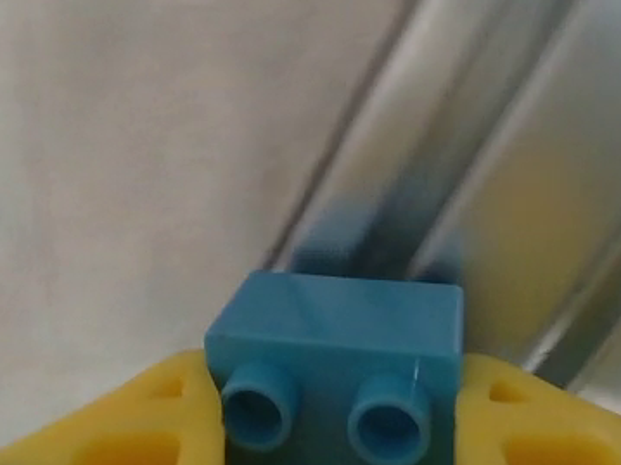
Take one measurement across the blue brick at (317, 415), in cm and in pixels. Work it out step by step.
True size: about 2.5 cm
Endpoints: (226, 412), (452, 421)
Size in pixels = sqrt((452 - 226)^2 + (421 - 412)^2) = 226 px
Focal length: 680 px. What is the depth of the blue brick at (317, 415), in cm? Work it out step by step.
Distance from the camera = focal length * true size / size in pixels = 680 * 2.5 / 226 = 7.5 cm
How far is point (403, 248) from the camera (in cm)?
10.1
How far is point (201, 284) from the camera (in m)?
0.110
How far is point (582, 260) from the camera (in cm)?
9.6
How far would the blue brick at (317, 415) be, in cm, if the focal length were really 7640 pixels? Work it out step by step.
Distance from the camera = focal length * true size / size in pixels = 7640 * 2.5 / 226 = 84.5 cm
